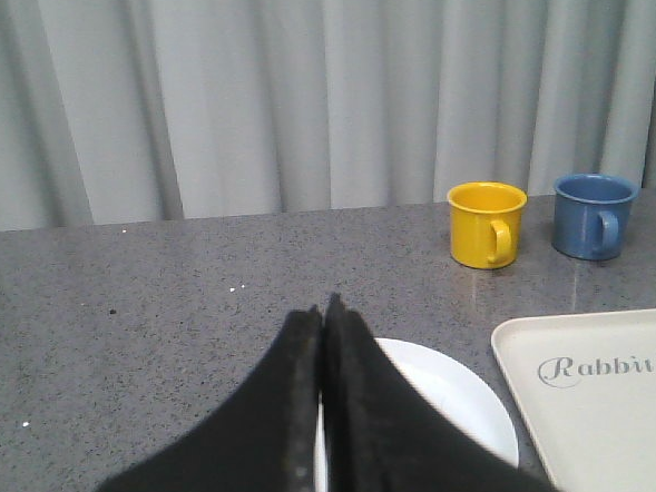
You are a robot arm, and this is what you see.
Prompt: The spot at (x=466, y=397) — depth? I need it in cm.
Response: Approximately 39.4 cm

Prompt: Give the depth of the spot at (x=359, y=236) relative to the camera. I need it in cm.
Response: Approximately 65.7 cm

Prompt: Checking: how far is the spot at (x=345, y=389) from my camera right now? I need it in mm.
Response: Approximately 85 mm

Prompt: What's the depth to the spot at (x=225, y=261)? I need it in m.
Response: Approximately 0.625 m

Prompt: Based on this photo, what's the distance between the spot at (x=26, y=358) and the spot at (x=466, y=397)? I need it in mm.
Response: Approximately 375 mm

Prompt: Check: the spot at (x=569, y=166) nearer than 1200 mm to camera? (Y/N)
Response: Y

